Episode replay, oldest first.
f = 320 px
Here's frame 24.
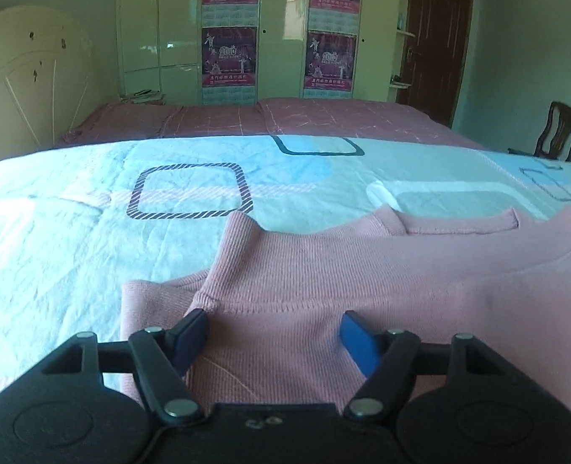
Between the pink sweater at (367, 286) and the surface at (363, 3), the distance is two hundred fifty-five centimetres.
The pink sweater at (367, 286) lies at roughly eighteen centimetres from the camera.
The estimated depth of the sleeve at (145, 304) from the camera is sixteen centimetres.
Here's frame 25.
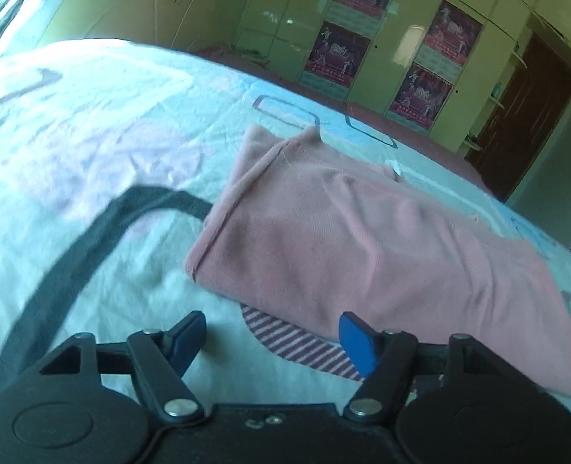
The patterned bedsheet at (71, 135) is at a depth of twenty-three centimetres.
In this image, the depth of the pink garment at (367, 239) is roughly twenty-six centimetres.
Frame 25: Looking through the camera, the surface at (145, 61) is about forty-four centimetres away.
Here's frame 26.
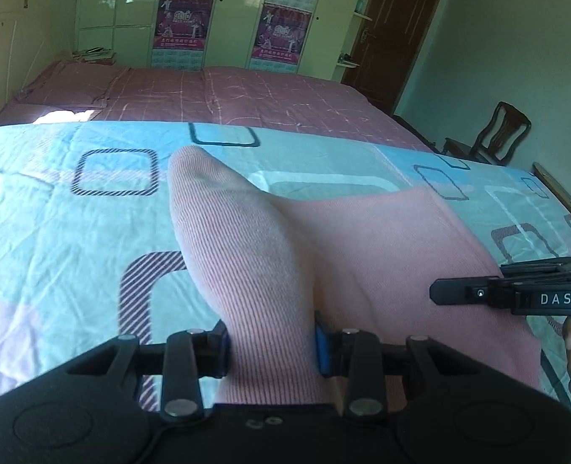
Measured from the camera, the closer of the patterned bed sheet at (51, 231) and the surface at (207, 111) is the patterned bed sheet at (51, 231).
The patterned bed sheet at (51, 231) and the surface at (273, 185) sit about twenty-seven centimetres from each other.
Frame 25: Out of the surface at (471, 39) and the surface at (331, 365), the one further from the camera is the surface at (471, 39).
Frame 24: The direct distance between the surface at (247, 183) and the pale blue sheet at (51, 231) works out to nineteen centimetres.
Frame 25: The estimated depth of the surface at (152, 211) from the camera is twenty centimetres.
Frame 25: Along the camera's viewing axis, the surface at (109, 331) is thirteen centimetres out.
